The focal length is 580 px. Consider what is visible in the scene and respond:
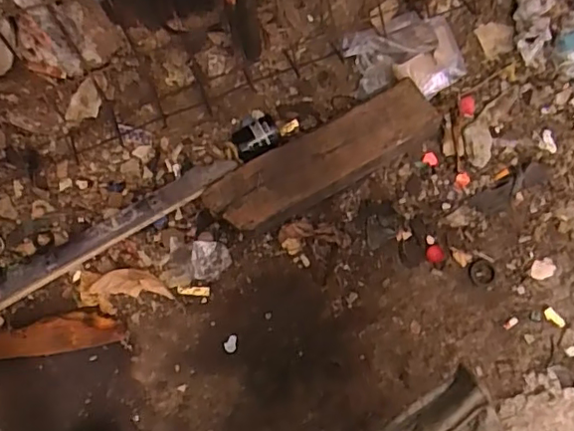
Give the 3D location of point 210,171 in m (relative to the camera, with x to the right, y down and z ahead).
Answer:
(-0.144, -0.082, 1.075)

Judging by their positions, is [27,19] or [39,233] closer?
[27,19]

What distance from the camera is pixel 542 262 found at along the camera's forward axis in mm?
1105

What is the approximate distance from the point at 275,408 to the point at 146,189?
46.9cm

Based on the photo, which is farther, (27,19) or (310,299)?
(310,299)

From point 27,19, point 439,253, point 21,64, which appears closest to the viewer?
point 27,19

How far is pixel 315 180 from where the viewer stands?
3.496ft

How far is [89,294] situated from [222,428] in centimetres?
34.2

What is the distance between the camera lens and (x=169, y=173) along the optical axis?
1.12m

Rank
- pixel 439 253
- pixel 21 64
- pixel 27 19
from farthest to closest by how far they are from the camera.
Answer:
1. pixel 439 253
2. pixel 21 64
3. pixel 27 19

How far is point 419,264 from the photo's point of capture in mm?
1109

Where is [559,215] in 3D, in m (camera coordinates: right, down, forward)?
(0.518, 0.000, 1.140)

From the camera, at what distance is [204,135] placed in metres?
1.12

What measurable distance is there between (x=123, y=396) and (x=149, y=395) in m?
0.05

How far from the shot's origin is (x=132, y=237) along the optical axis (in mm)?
1090

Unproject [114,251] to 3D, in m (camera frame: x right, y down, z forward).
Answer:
(-0.327, 0.068, 1.085)

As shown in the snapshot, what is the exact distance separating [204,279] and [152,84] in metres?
0.39

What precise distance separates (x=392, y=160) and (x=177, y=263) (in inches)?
18.10

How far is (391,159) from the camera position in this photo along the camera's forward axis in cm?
114.1

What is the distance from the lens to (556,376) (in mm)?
1054

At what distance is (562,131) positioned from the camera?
1.17m

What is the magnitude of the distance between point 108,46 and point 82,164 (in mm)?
237
